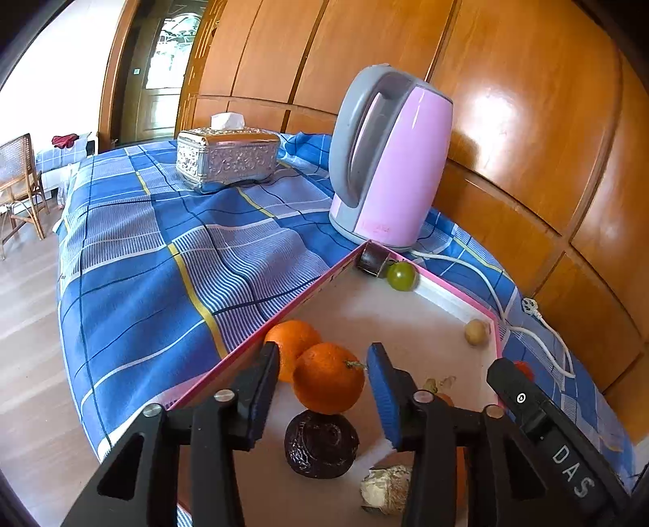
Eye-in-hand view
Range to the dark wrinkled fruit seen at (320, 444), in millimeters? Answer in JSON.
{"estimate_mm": 108}
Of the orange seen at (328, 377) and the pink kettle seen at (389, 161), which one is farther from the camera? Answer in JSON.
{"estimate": "pink kettle"}
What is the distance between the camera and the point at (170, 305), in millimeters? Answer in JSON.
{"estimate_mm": 170}
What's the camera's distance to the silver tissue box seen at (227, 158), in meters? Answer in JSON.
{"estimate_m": 0.350}
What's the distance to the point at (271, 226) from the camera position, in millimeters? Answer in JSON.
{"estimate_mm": 318}
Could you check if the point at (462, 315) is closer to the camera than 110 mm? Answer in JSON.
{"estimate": false}
